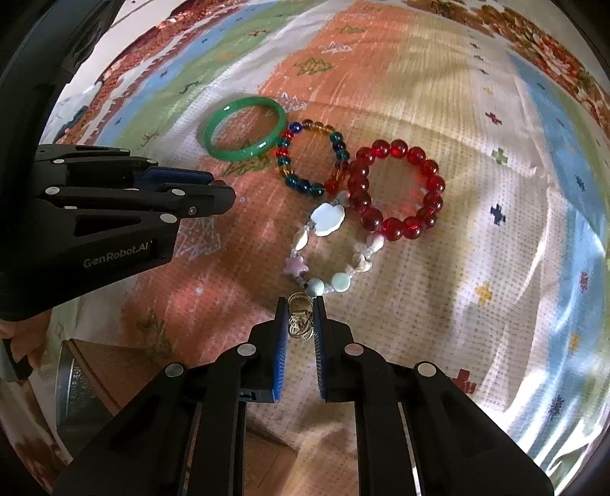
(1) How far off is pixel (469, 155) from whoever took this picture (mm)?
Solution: Approximately 136 millimeters
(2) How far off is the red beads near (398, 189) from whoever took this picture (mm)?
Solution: Approximately 139 millimeters
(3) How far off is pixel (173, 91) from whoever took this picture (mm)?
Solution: Approximately 221 millimeters
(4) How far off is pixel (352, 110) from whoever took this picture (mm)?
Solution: Approximately 164 millimeters
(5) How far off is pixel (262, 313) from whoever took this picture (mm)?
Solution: Approximately 129 millimeters
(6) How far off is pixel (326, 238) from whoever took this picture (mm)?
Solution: Approximately 138 millimeters
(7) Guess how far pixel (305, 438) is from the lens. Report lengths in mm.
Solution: Approximately 102 millimeters
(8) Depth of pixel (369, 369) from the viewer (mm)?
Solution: Approximately 67 millimeters
